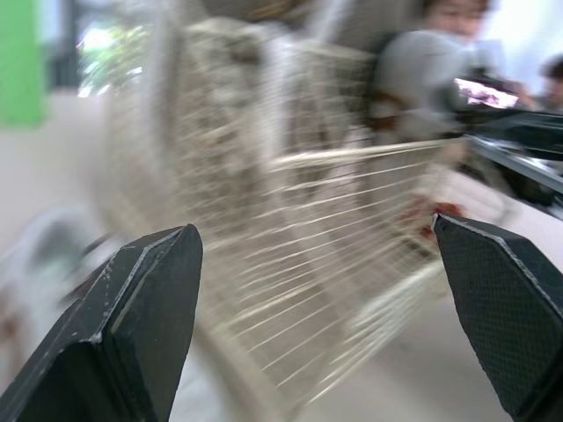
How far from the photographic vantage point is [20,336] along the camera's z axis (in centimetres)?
18.1

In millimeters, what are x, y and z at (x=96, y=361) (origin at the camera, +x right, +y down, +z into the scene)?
(-30, 24, 55)

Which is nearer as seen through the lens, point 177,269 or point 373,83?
point 177,269

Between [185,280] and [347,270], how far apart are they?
0.260 m

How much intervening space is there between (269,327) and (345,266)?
0.114 m

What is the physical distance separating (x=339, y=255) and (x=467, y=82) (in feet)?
0.594

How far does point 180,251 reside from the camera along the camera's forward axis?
8.1 centimetres

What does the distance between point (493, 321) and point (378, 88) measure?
8.57 inches

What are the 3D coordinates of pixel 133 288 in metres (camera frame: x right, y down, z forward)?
(-0.027, 0.014, 0.062)

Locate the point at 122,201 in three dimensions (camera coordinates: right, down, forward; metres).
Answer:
(-0.128, -0.006, 0.277)

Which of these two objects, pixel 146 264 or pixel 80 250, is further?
pixel 80 250

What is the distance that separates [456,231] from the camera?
0.089 metres

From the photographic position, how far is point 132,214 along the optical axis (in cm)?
26.9

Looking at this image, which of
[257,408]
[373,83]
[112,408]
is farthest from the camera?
[373,83]

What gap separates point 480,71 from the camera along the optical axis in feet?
0.753

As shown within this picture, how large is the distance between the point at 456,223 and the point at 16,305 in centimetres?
22.5

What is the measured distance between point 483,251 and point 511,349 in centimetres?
2.0

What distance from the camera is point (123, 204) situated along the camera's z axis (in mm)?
276

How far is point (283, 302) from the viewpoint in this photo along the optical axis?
26.9 centimetres

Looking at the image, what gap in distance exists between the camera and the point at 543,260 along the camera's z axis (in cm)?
6.7

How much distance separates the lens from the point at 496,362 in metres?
0.072

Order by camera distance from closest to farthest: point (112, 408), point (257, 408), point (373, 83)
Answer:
point (112, 408) → point (257, 408) → point (373, 83)

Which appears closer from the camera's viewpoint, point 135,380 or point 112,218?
point 135,380
